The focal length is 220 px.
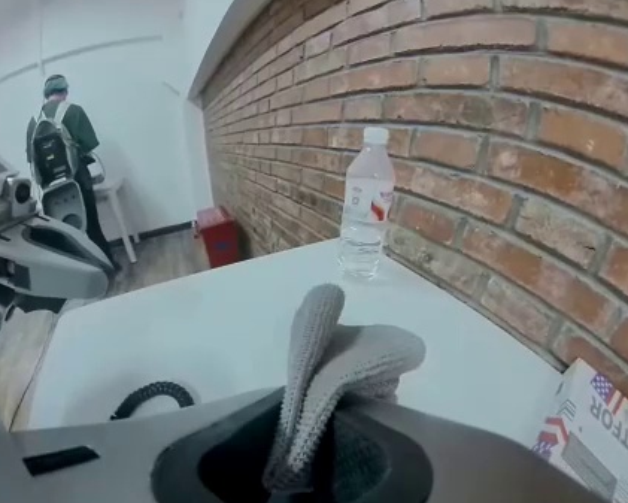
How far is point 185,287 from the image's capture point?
1.090 feet

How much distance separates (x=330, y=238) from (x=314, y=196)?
0.435ft

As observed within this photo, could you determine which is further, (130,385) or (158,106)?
(158,106)

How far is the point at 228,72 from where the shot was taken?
106.2 centimetres

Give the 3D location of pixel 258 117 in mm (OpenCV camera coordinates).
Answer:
(-219, -559, 855)

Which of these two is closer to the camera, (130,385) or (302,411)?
(302,411)

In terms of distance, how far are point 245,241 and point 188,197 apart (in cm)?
144.9

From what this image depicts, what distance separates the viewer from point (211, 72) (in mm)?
1270

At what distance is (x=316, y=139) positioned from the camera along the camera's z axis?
57.5 centimetres

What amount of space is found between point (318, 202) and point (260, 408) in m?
0.595

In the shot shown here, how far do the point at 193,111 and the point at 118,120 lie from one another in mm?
799

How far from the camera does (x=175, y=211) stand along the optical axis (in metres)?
2.376

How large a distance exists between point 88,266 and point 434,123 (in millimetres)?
456

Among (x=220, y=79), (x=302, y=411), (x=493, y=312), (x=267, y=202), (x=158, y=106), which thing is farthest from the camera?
(x=158, y=106)

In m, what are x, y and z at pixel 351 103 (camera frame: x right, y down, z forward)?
(0.082, -0.318, 0.445)

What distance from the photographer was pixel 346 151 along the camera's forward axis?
494 millimetres

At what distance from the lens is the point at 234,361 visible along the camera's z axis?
8.70 inches

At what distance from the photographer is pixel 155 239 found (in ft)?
7.559

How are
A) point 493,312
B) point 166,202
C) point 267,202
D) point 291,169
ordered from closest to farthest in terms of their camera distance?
point 493,312, point 291,169, point 267,202, point 166,202

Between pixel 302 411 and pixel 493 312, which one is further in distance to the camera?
pixel 493 312

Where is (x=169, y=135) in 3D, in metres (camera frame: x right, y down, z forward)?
(-1.501, -1.275, 2.015)

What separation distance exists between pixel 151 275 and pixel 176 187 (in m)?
1.124

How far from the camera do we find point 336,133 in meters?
0.508
